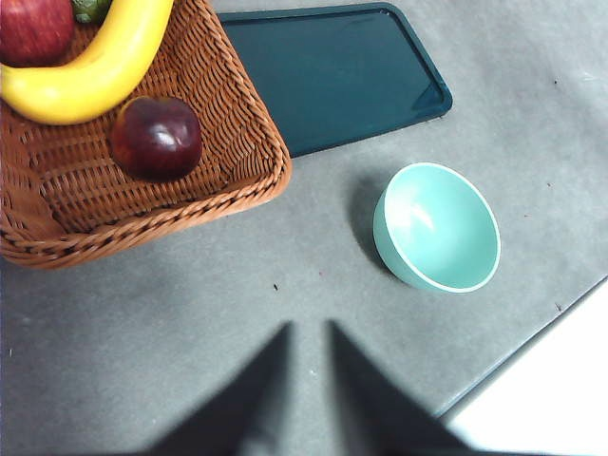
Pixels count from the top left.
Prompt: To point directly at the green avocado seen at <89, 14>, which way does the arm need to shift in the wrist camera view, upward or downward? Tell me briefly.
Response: The gripper should go up.

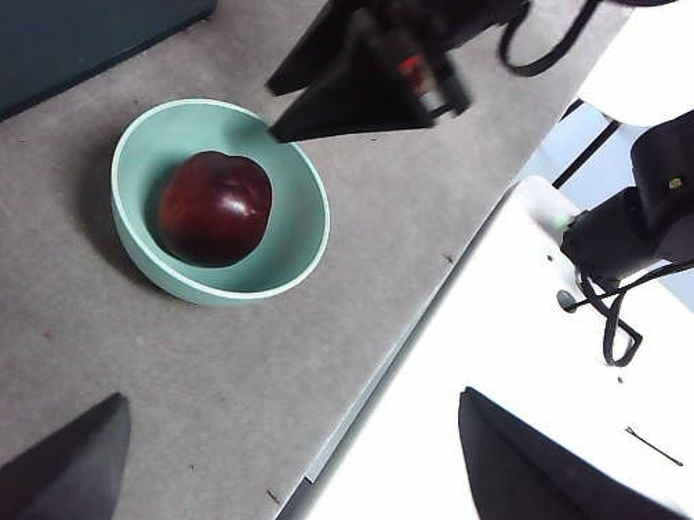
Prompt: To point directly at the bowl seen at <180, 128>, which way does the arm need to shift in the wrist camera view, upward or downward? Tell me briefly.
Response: The gripper should go up.

